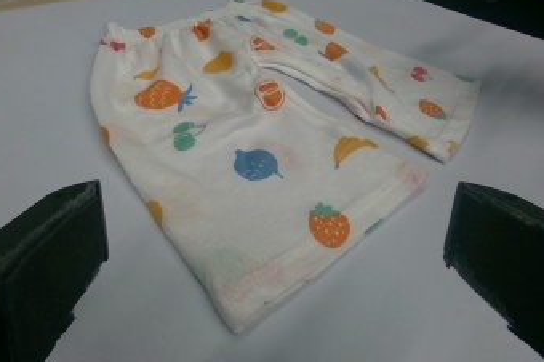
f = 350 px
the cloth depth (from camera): 21.0 centimetres
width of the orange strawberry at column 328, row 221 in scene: 2.3 centimetres
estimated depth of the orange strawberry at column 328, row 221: 19.5 centimetres
